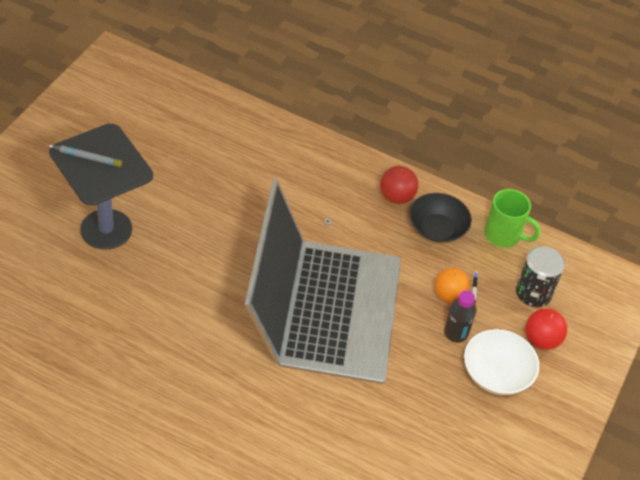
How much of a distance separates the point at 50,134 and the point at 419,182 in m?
0.791

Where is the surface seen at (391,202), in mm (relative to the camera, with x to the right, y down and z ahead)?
(149, -78, 2495)

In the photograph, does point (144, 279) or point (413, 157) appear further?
point (413, 157)

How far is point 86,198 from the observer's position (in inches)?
86.08

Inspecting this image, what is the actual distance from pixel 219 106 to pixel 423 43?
1.364 metres

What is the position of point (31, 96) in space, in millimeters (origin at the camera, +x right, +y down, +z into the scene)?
(-853, -424, 3548)

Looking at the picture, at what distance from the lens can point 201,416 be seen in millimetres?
2155

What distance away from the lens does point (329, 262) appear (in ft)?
7.820

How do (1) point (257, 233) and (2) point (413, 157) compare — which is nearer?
(1) point (257, 233)

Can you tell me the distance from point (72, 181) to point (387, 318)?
25.53 inches

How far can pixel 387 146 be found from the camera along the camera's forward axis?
3.548 m

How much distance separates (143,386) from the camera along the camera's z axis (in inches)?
85.96

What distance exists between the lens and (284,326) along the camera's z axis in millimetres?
2262

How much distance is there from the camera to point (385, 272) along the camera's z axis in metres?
2.381

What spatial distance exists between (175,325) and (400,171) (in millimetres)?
569

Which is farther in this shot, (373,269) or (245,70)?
(245,70)

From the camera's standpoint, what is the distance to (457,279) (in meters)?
2.322
